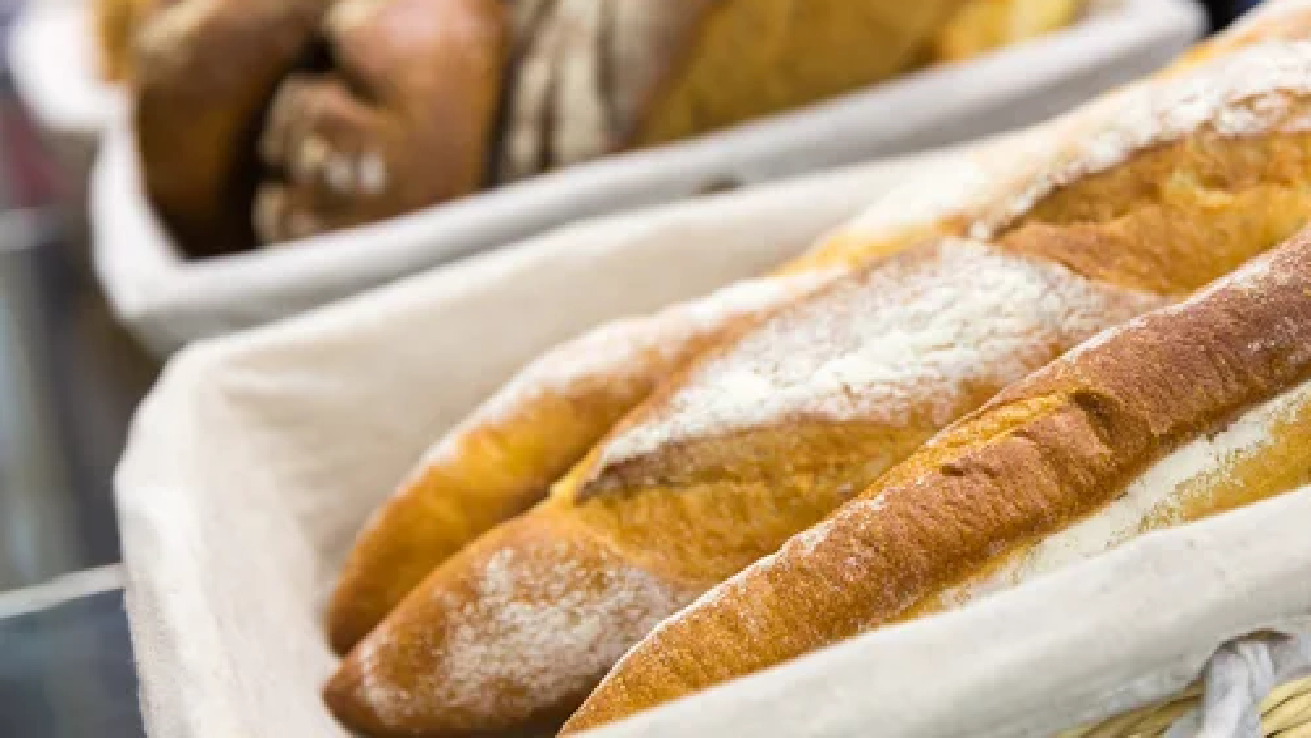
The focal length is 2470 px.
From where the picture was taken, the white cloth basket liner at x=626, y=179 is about 86.3 cm away.
